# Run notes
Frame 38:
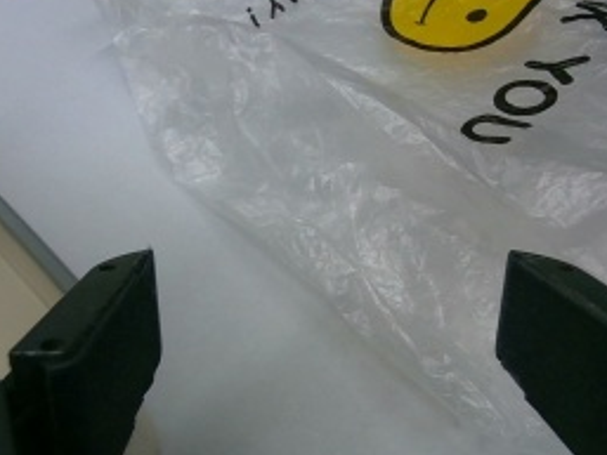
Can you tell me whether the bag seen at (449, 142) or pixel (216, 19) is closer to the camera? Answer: bag seen at (449, 142)
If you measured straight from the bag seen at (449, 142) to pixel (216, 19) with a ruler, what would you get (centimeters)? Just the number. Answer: 17.0
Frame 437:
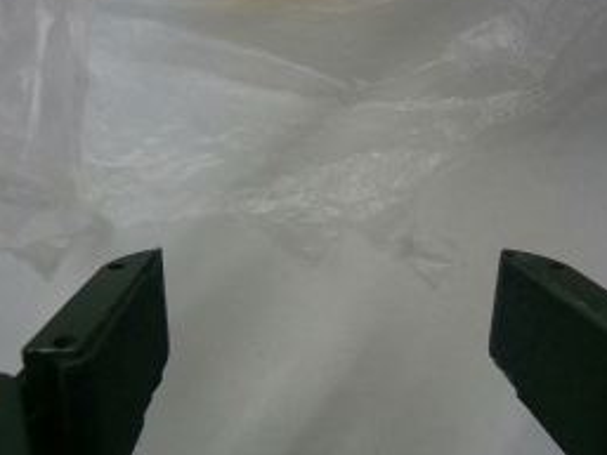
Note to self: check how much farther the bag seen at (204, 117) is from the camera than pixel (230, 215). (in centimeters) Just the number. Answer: 3.7
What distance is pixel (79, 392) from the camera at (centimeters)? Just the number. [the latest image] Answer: 6.5
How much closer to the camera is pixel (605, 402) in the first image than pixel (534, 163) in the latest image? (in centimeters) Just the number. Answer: 13.7
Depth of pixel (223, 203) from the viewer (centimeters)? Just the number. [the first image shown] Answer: 24.6
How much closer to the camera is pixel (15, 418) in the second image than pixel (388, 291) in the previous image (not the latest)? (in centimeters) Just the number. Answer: 16.0
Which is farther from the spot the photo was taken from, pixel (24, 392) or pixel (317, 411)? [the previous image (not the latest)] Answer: pixel (317, 411)
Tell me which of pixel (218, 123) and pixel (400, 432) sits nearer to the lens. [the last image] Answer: pixel (400, 432)
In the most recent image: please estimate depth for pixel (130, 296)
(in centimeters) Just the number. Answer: 8.0
